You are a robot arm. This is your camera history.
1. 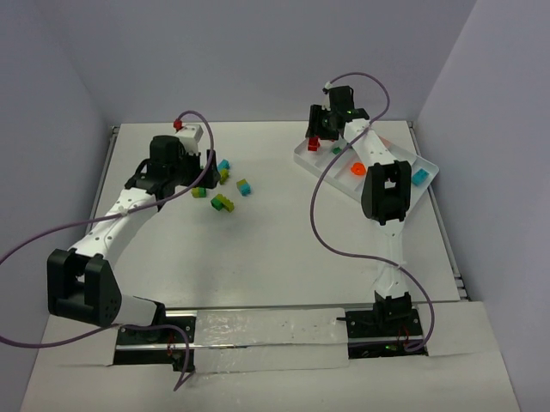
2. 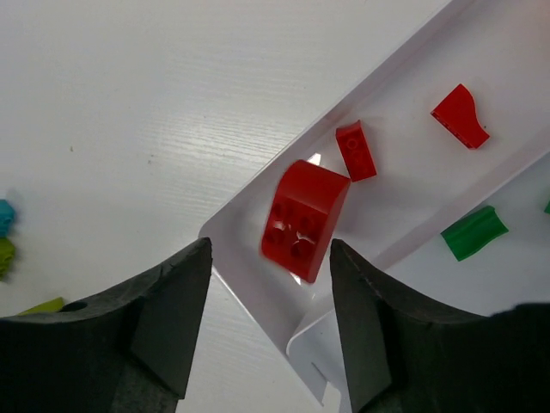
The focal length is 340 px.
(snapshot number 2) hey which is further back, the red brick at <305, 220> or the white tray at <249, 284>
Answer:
The white tray.
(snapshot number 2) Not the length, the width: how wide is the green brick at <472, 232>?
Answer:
0.7 in.
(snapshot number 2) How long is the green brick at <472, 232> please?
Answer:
1.3 in.
